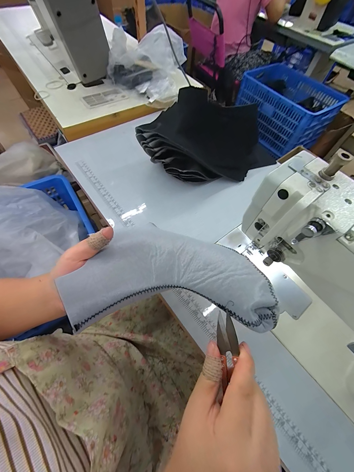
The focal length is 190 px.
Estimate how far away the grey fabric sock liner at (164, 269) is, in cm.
22.6
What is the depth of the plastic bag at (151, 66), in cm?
67.8
